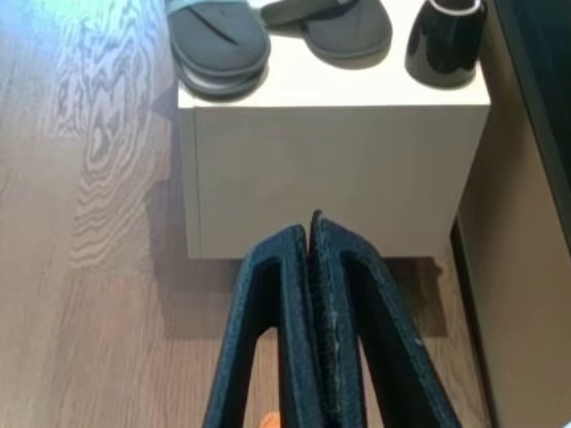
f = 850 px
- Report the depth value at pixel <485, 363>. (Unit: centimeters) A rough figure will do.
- 125 cm.
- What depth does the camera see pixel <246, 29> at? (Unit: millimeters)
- 1067 mm.
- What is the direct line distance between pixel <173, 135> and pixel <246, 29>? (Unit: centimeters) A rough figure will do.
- 56 cm.
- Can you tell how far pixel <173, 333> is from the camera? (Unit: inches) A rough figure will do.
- 51 in.
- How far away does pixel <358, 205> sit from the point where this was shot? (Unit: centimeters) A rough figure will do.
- 119 cm.
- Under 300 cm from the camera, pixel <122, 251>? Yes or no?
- Yes.
